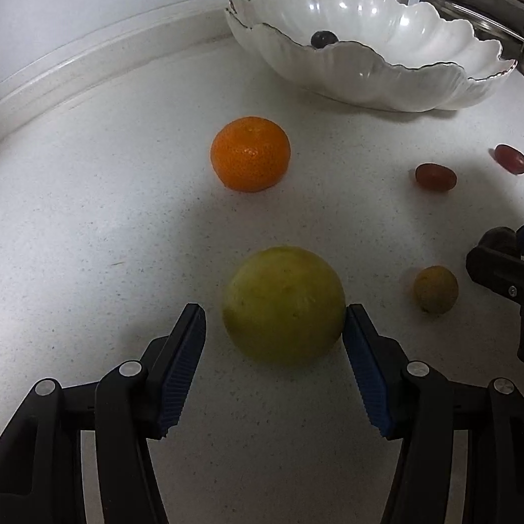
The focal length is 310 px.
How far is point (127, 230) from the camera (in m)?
0.17
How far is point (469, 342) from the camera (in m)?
0.12
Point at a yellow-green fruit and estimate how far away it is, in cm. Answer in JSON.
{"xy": [283, 304], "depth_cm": 9.8}
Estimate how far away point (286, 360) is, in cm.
10.2
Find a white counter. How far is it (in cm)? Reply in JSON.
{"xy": [87, 272], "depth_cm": 14.9}
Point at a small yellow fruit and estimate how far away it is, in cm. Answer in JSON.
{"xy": [436, 289], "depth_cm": 12.5}
